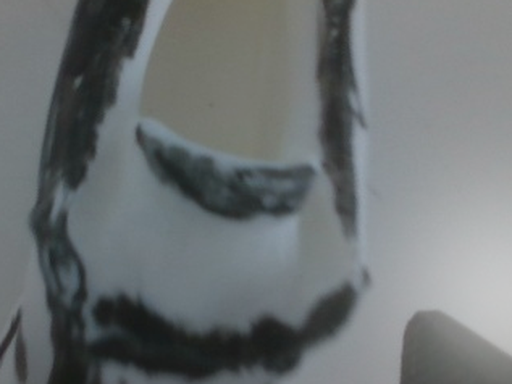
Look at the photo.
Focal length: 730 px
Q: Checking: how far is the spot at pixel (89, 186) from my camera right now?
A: 118mm
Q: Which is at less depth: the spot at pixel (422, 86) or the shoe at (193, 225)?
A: the shoe at (193, 225)
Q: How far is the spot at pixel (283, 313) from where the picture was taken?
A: 131mm
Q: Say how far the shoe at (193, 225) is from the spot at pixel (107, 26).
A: 56mm
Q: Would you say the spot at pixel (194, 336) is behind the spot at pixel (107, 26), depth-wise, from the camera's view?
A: no
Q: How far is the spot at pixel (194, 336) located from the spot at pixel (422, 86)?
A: 89mm
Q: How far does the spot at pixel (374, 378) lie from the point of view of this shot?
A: 179mm
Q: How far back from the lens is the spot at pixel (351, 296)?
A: 176mm
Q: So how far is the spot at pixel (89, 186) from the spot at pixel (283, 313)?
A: 41mm
